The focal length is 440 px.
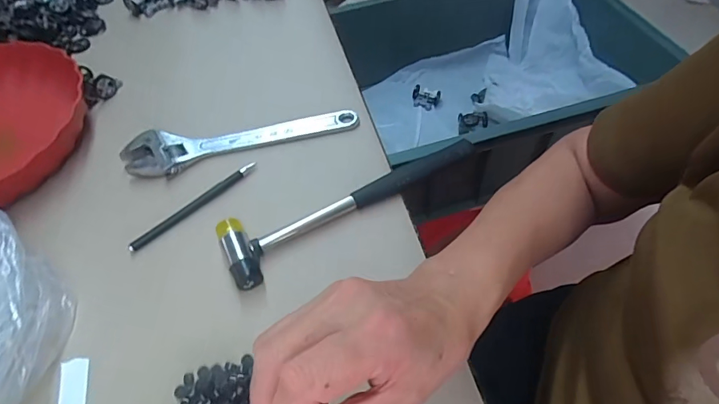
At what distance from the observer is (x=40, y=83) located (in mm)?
504

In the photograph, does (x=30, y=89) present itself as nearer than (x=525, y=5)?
Yes

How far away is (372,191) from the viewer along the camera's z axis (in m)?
0.398

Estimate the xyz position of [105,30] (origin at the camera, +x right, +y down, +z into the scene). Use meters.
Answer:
(-0.348, -0.235, 0.599)

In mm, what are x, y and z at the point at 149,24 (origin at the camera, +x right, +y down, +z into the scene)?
(-296, -249, 614)

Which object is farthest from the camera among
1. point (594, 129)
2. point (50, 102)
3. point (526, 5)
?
point (526, 5)

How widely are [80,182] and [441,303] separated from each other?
1.409 ft

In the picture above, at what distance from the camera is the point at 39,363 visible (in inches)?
12.93

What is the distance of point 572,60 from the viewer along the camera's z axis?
30.89 inches

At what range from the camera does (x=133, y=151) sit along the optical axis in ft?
1.482

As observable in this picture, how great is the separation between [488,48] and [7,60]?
29.90 inches

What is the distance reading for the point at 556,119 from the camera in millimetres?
550

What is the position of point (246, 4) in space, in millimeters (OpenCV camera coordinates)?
(-162, -282, 623)

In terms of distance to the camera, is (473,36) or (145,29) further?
(473,36)

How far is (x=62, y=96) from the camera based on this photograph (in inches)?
19.50

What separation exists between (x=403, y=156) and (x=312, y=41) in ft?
0.880

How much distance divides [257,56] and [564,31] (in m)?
0.535

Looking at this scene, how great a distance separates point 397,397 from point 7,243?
31.0 cm

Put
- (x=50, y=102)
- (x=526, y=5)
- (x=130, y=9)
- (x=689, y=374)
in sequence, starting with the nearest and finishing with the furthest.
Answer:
(x=689, y=374)
(x=50, y=102)
(x=130, y=9)
(x=526, y=5)

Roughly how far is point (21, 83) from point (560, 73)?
815mm

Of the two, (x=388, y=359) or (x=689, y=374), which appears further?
(x=689, y=374)

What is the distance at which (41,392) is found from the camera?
324 millimetres

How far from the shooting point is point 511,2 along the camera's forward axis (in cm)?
79.7
